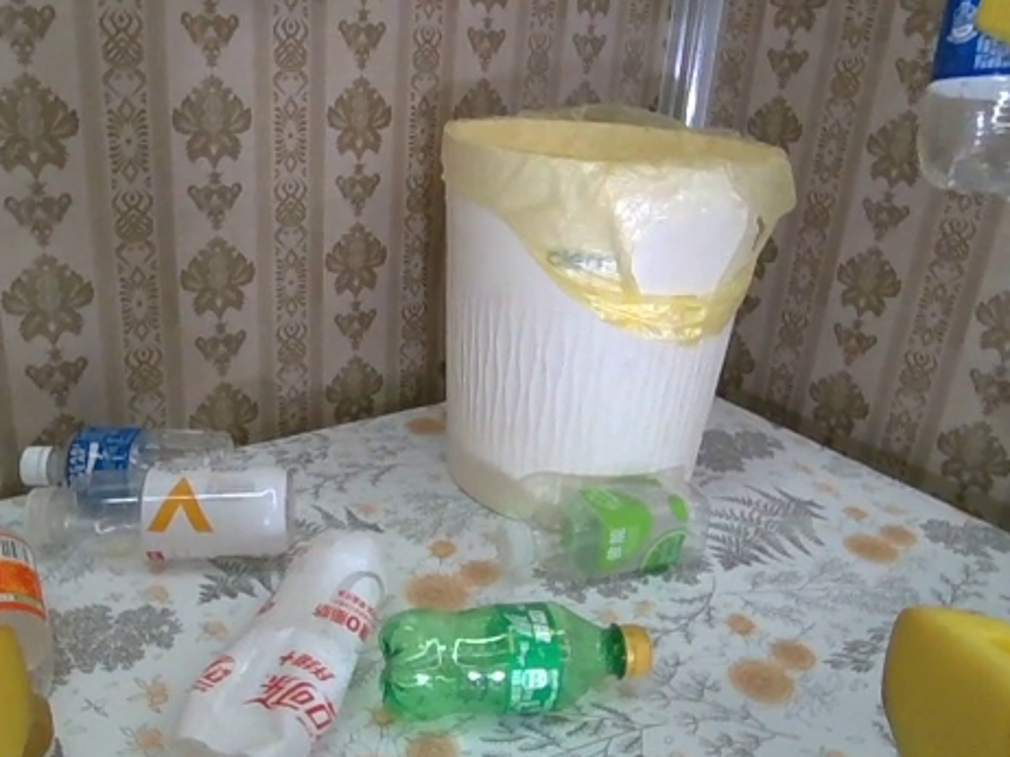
[request] Before the grasp: does the green bottle located at (x=497, y=657) fit within a 3 inches grip aperture?
[reply] Yes
[request] Of the two, the blue-capped bottle located at (x=1006, y=127) and the white bottle located at (x=267, y=696), which one is farther back? Reply in plain English.
[reply] The farther one is the white bottle.
[request] how long the green bottle located at (x=497, y=657) in real life
Reply in plain English.
[reply] I make the green bottle located at (x=497, y=657) about 6.3 inches.
[request] Estimate, in the real 3D scene, the distance from the blue-capped bottle located at (x=1006, y=127) to the white bottle located at (x=267, y=696). Reply in plain English.
[reply] Roughly 17.5 inches.
